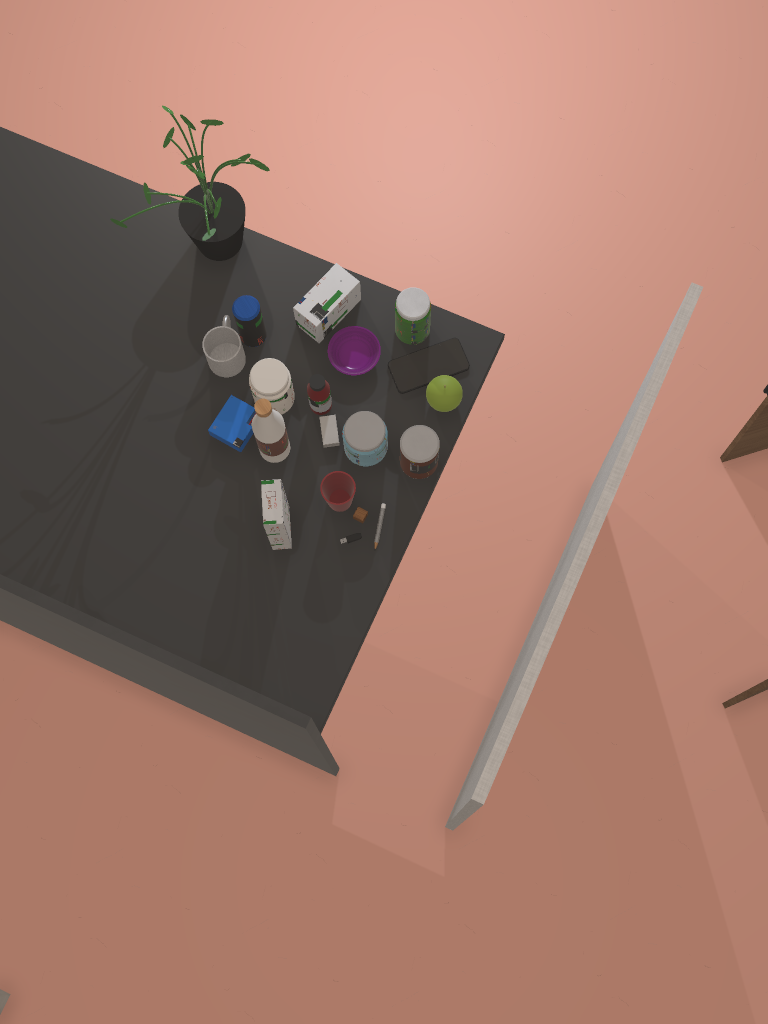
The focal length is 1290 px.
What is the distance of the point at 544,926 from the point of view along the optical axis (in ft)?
9.54

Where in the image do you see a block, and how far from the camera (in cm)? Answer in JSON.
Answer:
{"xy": [329, 431], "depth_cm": 249.6}

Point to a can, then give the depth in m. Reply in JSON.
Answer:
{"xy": [249, 320], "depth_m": 2.441}

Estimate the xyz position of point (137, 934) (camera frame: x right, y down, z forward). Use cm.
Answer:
(-55.6, 95.3, 291.4)

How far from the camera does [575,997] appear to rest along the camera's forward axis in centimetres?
286.8

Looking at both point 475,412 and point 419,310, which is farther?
point 475,412

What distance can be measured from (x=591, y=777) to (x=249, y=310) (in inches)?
53.44

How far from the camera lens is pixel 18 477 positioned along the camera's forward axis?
2.50 meters

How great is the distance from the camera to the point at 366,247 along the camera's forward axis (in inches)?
132.71

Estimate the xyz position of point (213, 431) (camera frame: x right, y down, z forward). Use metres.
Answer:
(-0.328, -0.155, 2.486)

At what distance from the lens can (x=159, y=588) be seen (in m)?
2.44

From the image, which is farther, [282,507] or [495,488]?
[495,488]

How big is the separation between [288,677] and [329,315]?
2.295 feet

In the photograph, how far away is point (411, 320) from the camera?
245.2 cm

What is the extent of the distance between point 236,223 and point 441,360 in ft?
1.57

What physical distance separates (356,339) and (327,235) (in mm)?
910

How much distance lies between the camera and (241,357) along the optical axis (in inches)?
98.86

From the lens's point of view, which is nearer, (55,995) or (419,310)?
(419,310)

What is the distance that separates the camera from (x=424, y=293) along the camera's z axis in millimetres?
2455
